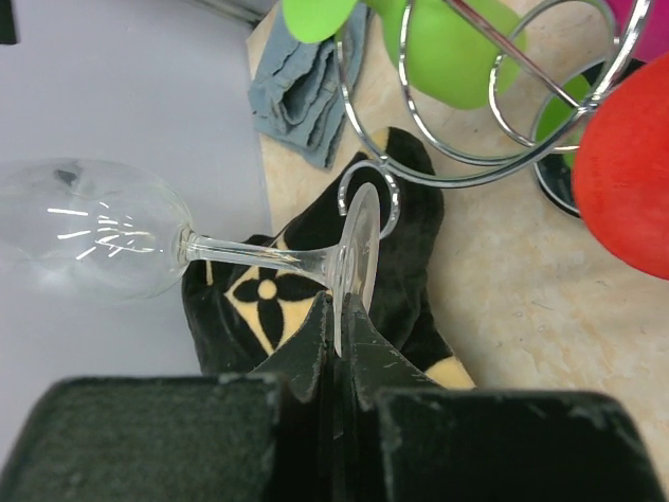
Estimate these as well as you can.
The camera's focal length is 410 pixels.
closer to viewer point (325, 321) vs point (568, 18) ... Point (325, 321)
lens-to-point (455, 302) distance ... 456 millimeters
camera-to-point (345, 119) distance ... 590 millimeters
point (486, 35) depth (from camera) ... 203 millimeters
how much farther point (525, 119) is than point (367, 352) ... 308 millimeters
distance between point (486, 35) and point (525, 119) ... 229 millimeters
